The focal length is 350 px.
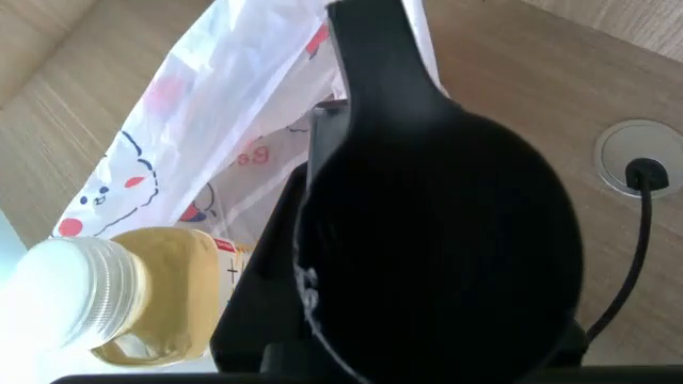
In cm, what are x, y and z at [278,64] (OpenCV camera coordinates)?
(-3.5, -7.1, 19.3)

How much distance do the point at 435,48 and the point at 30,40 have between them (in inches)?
19.07

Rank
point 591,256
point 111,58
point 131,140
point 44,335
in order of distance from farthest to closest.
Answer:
point 111,58 → point 591,256 → point 131,140 → point 44,335

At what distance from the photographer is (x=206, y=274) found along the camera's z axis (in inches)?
5.90

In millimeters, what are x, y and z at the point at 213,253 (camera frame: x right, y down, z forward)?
(-58, 28, 160)

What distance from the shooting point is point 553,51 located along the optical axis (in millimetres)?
283

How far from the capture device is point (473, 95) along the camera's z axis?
289 millimetres

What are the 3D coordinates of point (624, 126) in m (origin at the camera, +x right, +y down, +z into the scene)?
(0.206, -0.047, 0.251)

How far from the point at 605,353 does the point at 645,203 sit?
10.3 cm

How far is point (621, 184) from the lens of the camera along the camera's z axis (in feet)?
0.789

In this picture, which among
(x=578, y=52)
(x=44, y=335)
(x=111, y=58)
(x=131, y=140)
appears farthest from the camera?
(x=111, y=58)

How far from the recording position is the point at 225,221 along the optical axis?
10.65 inches

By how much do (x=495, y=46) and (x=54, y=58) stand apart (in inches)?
20.94

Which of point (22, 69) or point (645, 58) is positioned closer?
point (645, 58)

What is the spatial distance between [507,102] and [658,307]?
170 mm

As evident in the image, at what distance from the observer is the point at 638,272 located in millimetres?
221

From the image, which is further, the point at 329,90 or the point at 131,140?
the point at 329,90

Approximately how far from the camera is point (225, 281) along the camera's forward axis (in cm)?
16.0

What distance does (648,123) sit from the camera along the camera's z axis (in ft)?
0.812

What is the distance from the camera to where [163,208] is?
8.51 inches

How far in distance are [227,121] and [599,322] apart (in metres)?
0.258

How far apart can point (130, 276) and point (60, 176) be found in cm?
35.2

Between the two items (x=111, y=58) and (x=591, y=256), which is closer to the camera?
(x=591, y=256)
